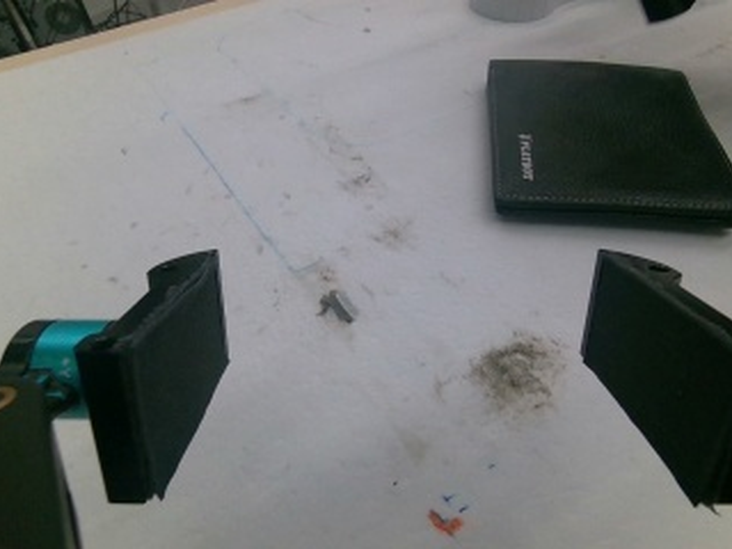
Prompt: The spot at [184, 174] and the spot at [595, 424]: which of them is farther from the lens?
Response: The spot at [184, 174].

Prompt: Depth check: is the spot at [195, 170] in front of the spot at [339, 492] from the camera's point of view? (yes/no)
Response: No.

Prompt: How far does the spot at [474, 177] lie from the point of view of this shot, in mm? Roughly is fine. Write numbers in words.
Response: Two hundred thirty-two millimetres.

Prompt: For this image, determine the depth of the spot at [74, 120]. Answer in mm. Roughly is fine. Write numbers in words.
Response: Two hundred seventy-six millimetres.

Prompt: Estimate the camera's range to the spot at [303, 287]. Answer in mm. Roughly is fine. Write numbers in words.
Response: One hundred ninety-two millimetres.

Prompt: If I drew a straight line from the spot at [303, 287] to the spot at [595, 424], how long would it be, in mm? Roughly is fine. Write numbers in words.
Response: One hundred eleven millimetres.

